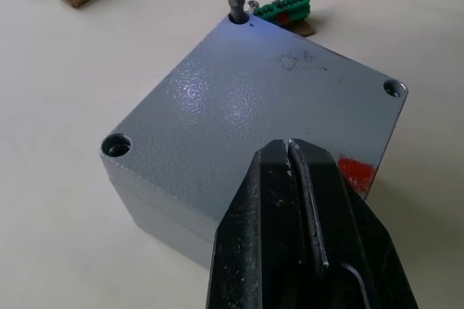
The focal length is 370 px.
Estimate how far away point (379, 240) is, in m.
0.06
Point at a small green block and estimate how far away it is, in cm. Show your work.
Location: (286, 10)
Edge pixels: (281, 0), (289, 21)
Size in the image = √((289 - 281)² + (21 - 0)²) = 22 px
True size ≈ 1.3 cm
Distance = focal length × true size / size in the image = 370 × 1.3 / 22 = 21.9 cm
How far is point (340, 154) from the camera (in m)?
0.11
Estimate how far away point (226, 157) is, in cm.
10.5
